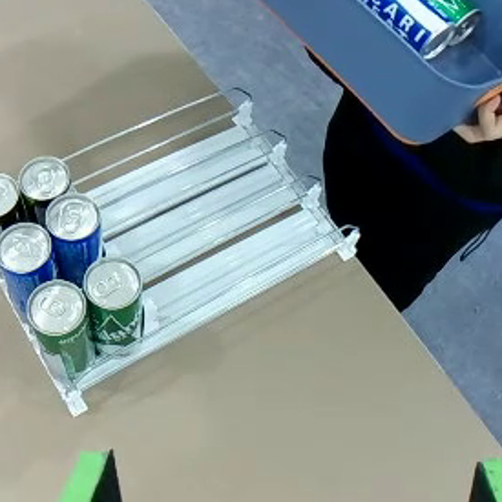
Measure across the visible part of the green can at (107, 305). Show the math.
Real span ≈ 4.7 cm
Endpoints: (88, 305), (141, 305)
Span in pixels = 141 − 88 = 53 px
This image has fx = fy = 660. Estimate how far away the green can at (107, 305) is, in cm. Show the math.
Depth = focal length × real span ÷ span in pixels = 660 × 4.7 ÷ 53 = 58.5 cm
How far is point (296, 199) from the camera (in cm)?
80.3
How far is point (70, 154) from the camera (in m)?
0.778
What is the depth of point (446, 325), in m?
1.833
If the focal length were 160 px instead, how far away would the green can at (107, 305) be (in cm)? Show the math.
Depth = focal length × real span ÷ span in pixels = 160 × 4.7 ÷ 53 = 14.2 cm
